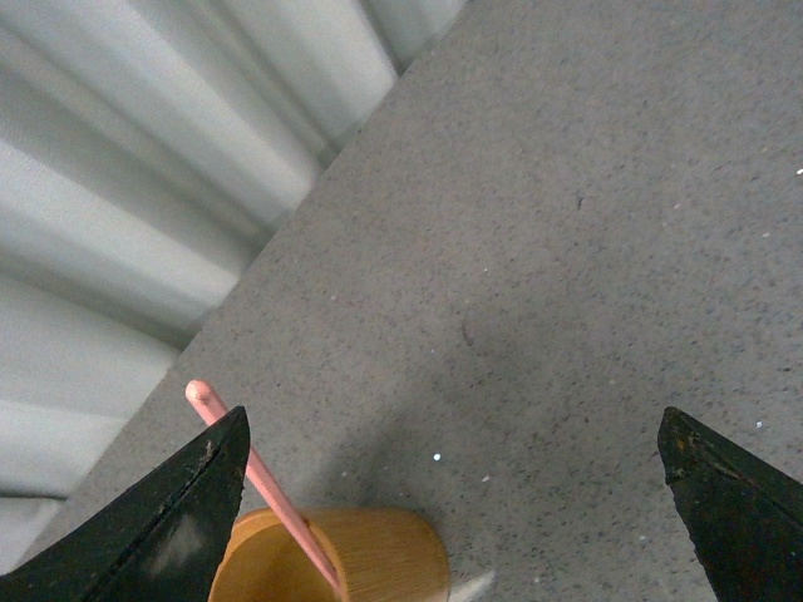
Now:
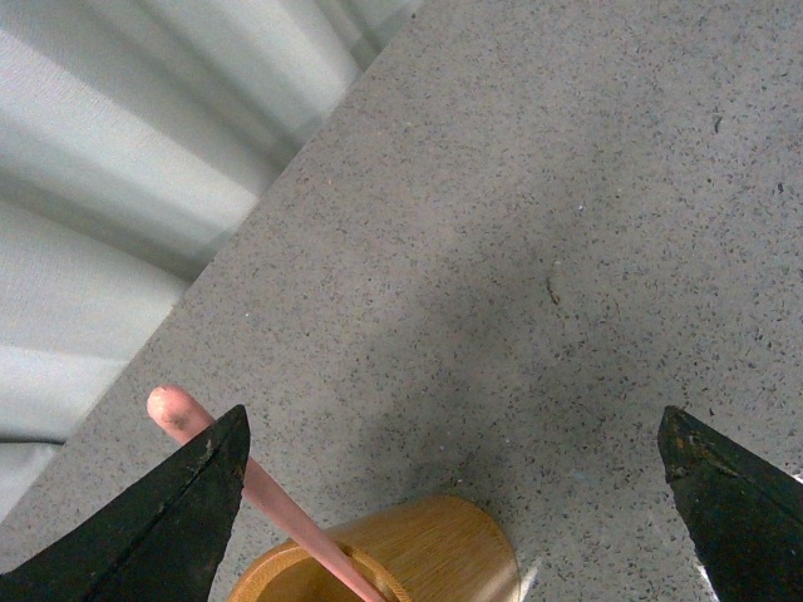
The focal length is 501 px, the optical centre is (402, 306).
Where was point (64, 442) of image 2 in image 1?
[67, 497]
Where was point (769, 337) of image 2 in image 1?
[625, 359]
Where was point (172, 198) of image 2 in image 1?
[167, 280]
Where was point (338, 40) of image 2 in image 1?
[300, 152]
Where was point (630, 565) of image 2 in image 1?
[534, 549]
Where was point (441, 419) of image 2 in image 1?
[385, 445]
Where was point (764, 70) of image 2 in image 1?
[609, 164]
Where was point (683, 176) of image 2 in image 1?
[558, 242]
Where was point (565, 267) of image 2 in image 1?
[476, 317]
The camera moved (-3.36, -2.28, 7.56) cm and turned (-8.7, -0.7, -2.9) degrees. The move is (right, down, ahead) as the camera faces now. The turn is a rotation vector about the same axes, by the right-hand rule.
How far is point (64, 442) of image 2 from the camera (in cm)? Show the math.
In image 1: (67, 497)
Lens distortion: small
Without the rotation = (67, 497) rotated by (8.7, 0.7, 2.9) degrees = (83, 397)
Shift in y = 397 - 442 = -45 px
Pixels from centre = 397 - 306 = 91 px
Depth = (focal length * move down - pixels from centre * move ahead) / shift = (501 * (-2.28) - 91 * 7.56) / (-45) = (-1142.28 - 687.96) / (-45) = -1830.24 / (-45) = 40.7 cm
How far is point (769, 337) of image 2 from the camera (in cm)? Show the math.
In image 1: (625, 359)
Lens distortion: small
Without the rotation = (625, 359) rotated by (8.7, 0.7, 2.9) degrees = (630, 294)
Shift in x = 630 - 769 = -139 px
Pixels from centre = 630 - 402 = 228 px
Depth = (focal length * move right - pixels from centre * move ahead) / shift = (501 * (-3.36) - 228 * 7.56) / (-139) = (-1683.36 - 1723.68) / (-139) = -3407.04 / (-139) = 24.5 cm
